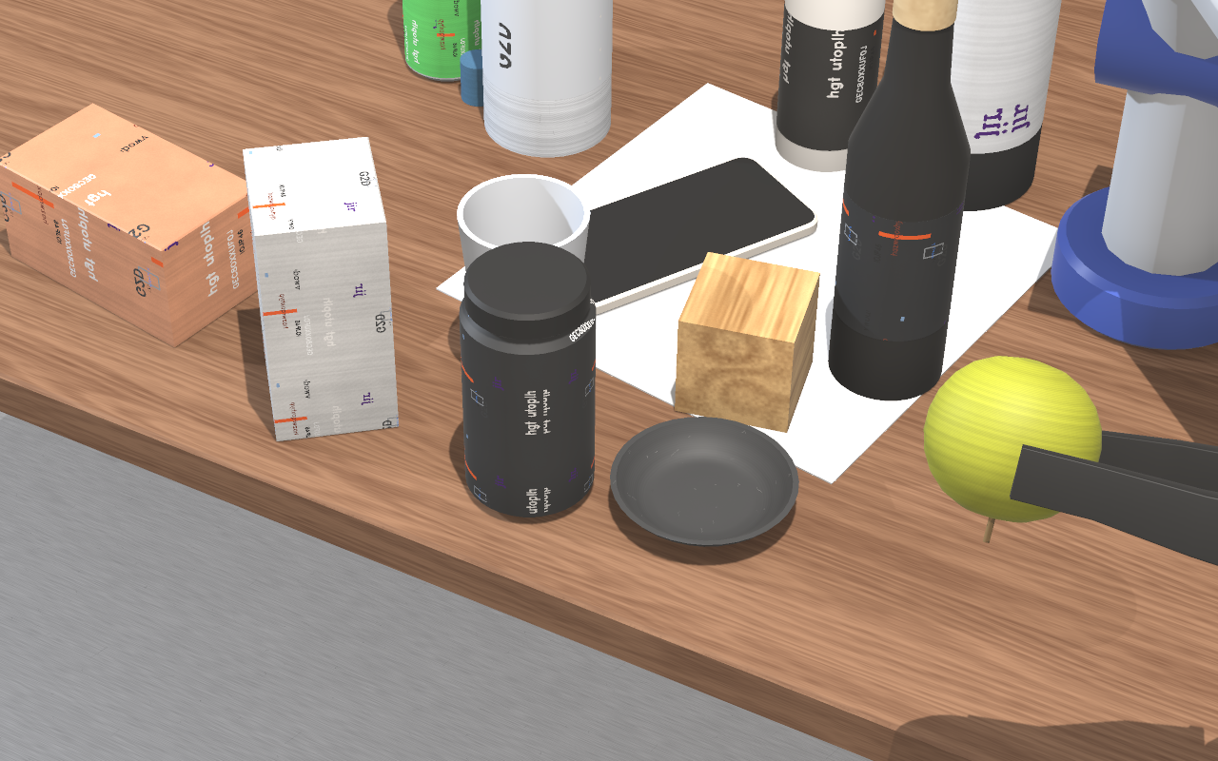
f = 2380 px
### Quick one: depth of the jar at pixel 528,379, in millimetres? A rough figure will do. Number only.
1100

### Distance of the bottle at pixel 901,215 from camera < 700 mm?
Nope

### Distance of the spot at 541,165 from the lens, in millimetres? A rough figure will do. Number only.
1393

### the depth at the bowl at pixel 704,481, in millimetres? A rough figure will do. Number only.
1180

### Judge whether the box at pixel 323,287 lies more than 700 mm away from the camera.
Yep

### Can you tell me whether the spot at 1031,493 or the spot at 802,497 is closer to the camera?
spot at 1031,493

